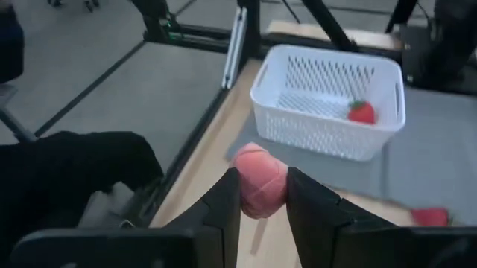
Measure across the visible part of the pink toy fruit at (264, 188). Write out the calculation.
Real size ~ 3.1 cm
Edge pixels: (255, 144), (271, 215)
Size in the image = sqrt((271 - 255)**2 + (215 - 144)**2) = 73 px
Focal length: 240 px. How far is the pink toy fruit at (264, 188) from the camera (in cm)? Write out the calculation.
Depth = focal length * real size / size in the image = 240 * 3.1 / 73 = 10.2 cm
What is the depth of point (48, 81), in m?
1.854
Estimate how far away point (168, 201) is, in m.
0.328
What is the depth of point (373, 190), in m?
0.316
